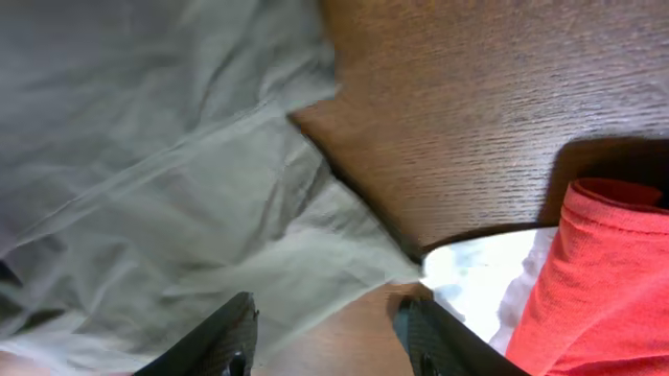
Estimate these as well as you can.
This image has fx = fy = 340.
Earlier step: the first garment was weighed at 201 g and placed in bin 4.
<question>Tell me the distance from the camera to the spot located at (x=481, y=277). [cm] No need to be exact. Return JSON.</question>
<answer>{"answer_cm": 18}</answer>
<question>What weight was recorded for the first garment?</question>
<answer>201 g</answer>
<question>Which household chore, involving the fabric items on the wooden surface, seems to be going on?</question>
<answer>laundry</answer>
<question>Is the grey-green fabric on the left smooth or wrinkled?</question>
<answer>wrinkled</answer>
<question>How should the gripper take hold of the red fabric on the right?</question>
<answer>pinch an edge gently</answer>
